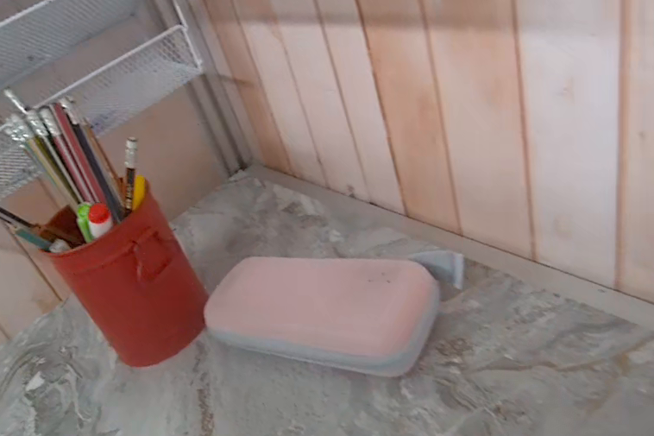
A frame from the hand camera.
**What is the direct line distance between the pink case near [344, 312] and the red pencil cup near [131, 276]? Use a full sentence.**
A string stretched from the pink case near [344, 312] to the red pencil cup near [131, 276] would measure 6.6 inches.

